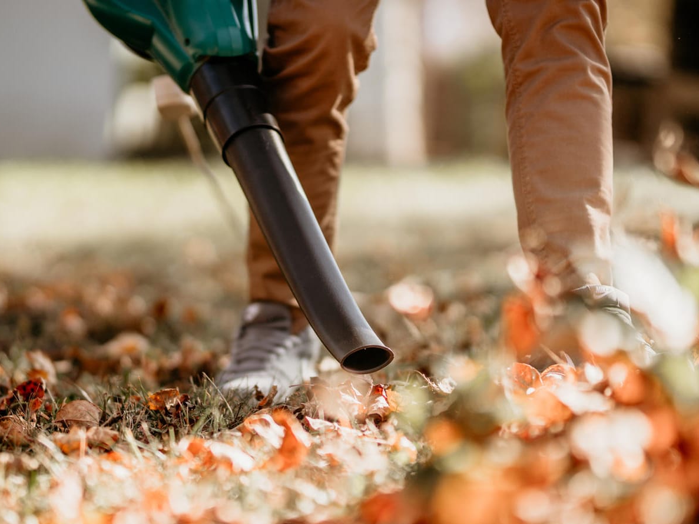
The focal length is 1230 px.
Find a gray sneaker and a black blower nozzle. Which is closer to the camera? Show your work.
Gray sneaker: at (270, 353), depth ≈ 220.3 cm
Black blower nozzle: at (284, 210), depth ≈ 196.3 cm
Depths: 196.3 < 220.3
Closer: black blower nozzle
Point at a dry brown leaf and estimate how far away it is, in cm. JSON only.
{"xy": [85, 439], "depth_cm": 176.7}
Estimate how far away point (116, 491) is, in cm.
163.4
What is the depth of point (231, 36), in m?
2.015
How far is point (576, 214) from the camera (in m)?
1.966
